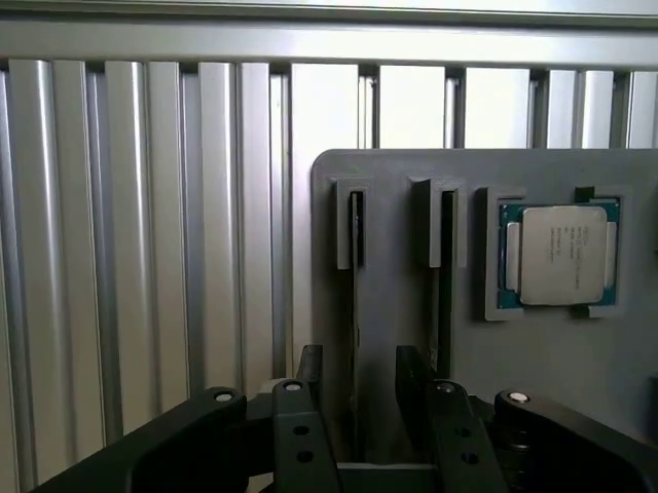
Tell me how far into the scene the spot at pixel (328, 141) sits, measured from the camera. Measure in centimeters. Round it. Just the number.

18

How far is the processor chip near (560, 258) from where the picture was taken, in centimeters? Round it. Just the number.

17

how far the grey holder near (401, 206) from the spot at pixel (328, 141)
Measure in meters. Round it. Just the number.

0.04

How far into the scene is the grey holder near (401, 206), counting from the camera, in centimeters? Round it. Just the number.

18

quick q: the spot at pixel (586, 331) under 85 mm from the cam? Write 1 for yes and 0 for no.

0

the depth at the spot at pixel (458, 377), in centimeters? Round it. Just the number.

19

